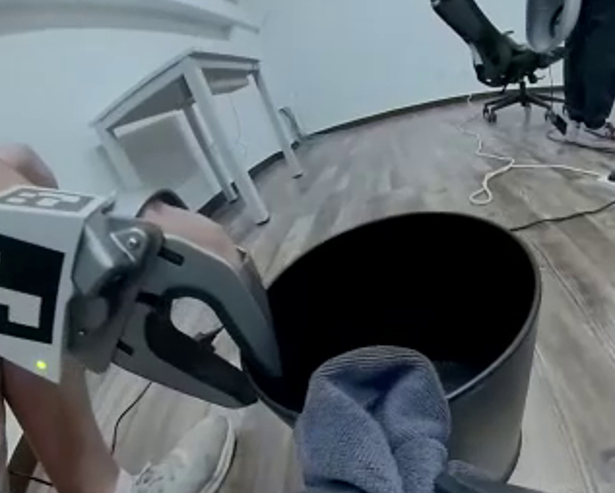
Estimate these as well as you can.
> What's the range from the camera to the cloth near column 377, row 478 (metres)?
0.077
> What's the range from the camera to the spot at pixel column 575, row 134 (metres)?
1.090
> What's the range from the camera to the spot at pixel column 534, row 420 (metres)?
0.243
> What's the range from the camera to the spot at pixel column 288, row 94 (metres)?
3.643
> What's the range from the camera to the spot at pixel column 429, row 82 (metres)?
3.108
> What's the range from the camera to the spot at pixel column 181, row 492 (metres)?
0.335
